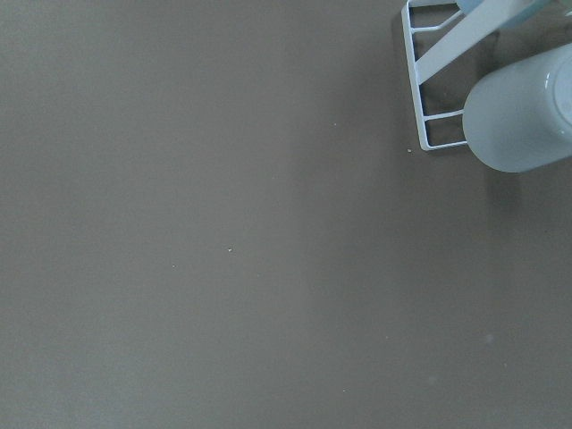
From where this photo was taken, how far away is the pale cup near (518, 111)? Tell me briefly. -> About 23.8 centimeters.
I'd like the distance from the camera to pixel (540, 337). Tell me briefly. -> I'd estimate 38.7 centimeters.
Need depth of pixel (15, 78) from the camera. Tell me briefly. -> It's about 35.5 centimeters away.
What's the 3D distance the pale cup near (518, 111) to pixel (282, 296)? Tell me briefly. -> Approximately 23.2 centimeters.
What's the straight distance from pixel (91, 323) over to pixel (540, 337)? Tell me briefly. -> roughly 40.8 centimeters
What's the depth to pixel (91, 323)? Tell me briefly. -> Roughly 36.2 centimeters.
